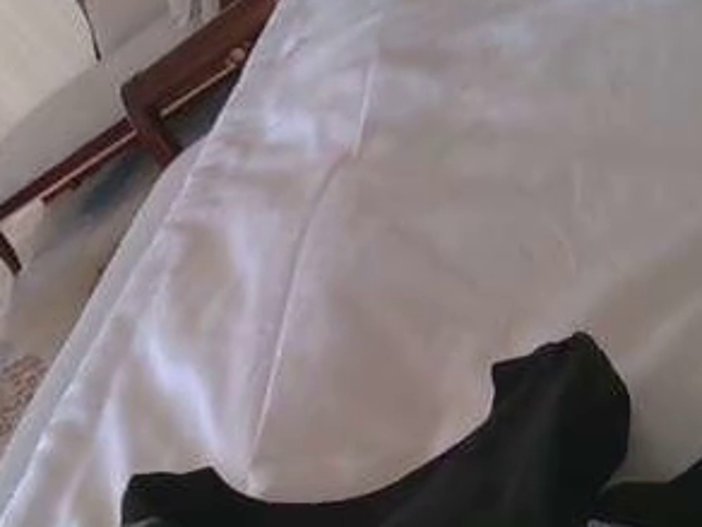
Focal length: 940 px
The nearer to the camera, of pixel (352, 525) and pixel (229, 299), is pixel (352, 525).
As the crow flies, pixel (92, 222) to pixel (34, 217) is 0.92 metres.
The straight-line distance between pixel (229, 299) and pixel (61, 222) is 3.59 metres.
